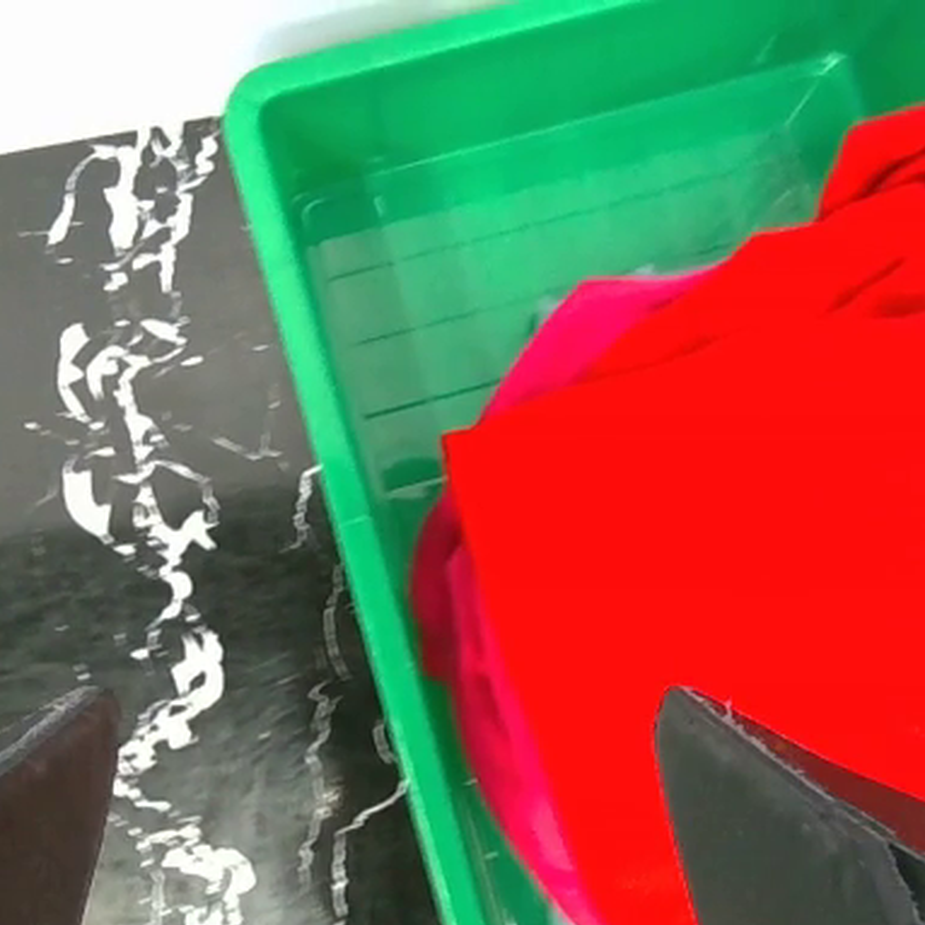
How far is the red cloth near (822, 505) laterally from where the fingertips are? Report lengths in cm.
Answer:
Right by 12.3 cm
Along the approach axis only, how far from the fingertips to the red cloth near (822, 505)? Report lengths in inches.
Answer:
Around 4.2 in
